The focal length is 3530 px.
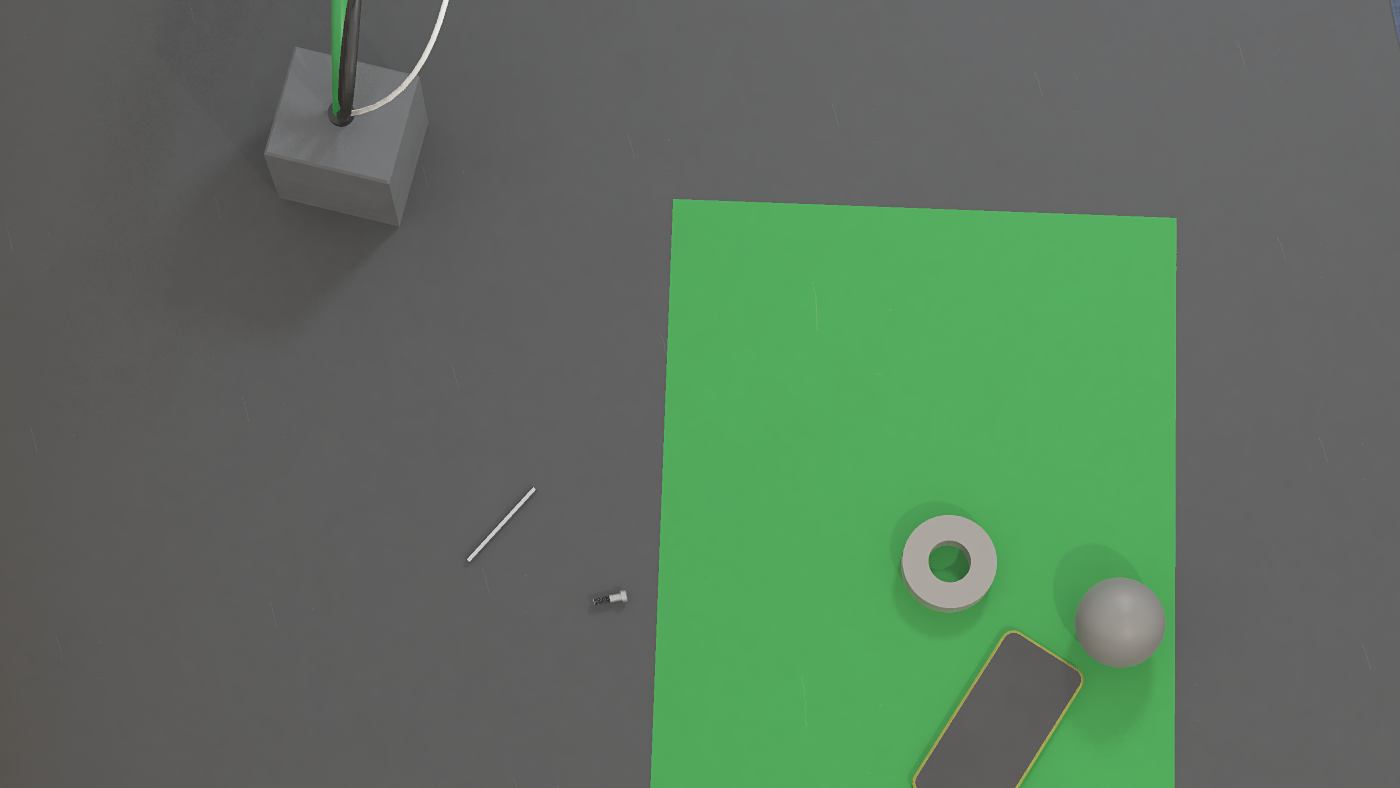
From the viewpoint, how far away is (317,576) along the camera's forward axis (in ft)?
8.667

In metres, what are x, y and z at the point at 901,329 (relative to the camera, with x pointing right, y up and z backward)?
(0.154, 0.049, -2.693)

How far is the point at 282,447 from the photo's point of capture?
2665 mm

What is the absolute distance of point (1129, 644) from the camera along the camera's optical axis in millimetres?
2578

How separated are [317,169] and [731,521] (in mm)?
406

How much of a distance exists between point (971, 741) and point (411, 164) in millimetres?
609

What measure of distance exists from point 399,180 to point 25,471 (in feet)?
1.174

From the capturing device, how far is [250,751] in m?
2.610

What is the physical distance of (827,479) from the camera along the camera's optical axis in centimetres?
266.4

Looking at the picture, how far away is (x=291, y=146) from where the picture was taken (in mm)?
2601

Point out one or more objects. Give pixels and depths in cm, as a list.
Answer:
- bolt (612,598): 263.3 cm
- ball (1120,622): 257.5 cm

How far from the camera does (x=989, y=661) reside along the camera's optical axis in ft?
8.613

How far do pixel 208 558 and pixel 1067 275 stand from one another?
2.256 ft

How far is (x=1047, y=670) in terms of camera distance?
2.624 metres

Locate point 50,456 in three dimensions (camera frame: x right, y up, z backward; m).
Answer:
(-0.490, -0.047, -2.661)
